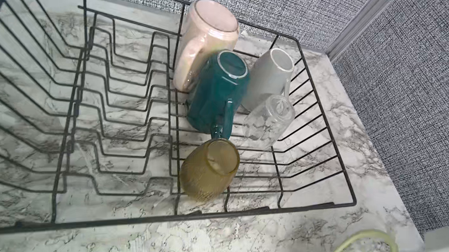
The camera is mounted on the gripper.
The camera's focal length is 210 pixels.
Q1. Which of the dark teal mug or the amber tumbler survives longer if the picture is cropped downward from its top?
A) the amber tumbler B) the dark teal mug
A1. A

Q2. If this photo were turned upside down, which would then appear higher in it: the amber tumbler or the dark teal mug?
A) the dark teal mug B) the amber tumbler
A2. B

